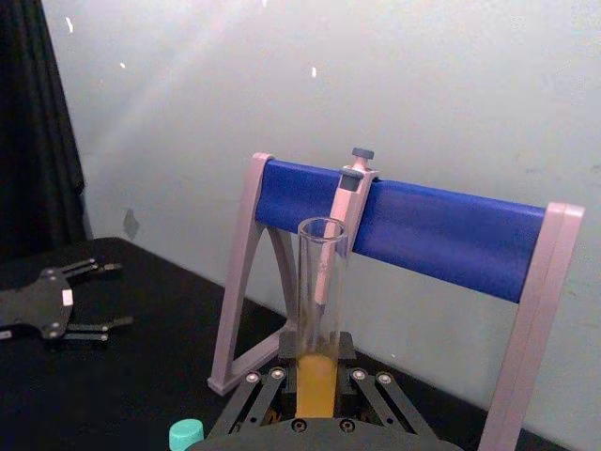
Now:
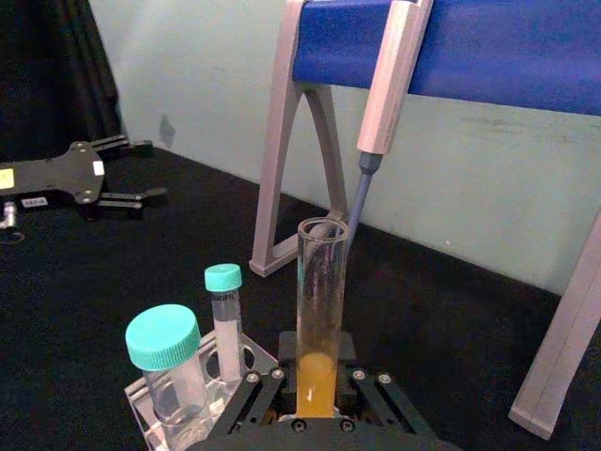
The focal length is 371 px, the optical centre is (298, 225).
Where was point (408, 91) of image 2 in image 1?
[353, 251]
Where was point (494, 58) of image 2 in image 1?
[419, 238]
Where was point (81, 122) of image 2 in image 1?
[43, 210]
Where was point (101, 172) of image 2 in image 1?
[70, 302]
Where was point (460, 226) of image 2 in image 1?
[404, 344]
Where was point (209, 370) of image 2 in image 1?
out of view
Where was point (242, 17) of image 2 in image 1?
[212, 141]
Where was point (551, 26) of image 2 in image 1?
[457, 224]
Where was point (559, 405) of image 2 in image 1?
out of view
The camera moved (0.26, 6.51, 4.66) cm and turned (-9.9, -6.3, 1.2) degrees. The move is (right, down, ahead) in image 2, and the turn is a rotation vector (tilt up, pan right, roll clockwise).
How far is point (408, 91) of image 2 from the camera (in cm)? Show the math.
Same point in image 1: (353, 251)
Lens distortion: small
Without the rotation = (353, 251) rotated by (9.9, 6.3, -1.2) degrees = (396, 185)
Disparity in y = 185 - 91 = 94 px
Pixels from centre = 185 - 225 = -40 px
Depth = (focal length * move down - pixels from centre * move ahead) / disparity = (371 * 6.51 - (-40) * 4.66) / 94 = (2415.21 - (-186.4)) / 94 = 2601.61 / 94 = 27.7 cm
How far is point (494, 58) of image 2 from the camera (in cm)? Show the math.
Same point in image 1: (419, 238)
Lens distortion: small
Without the rotation = (419, 238) rotated by (9.9, 6.3, -1.2) degrees = (467, 170)
Disparity in y = 170 - 58 = 112 px
Pixels from centre = 170 - 225 = -55 px
Depth = (focal length * move down - pixels from centre * move ahead) / disparity = (371 * 6.51 - (-55) * 4.66) / 112 = (2415.21 - (-256.3)) / 112 = 2671.51 / 112 = 23.9 cm
